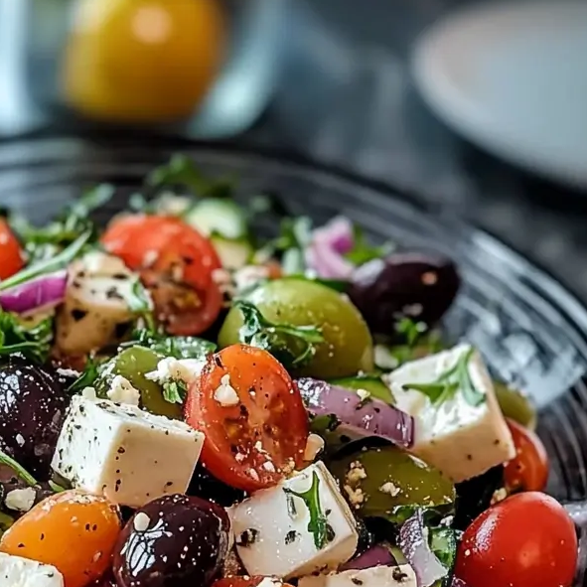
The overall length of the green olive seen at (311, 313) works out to 1.2 in.
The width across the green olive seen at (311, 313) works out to 0.8 in.
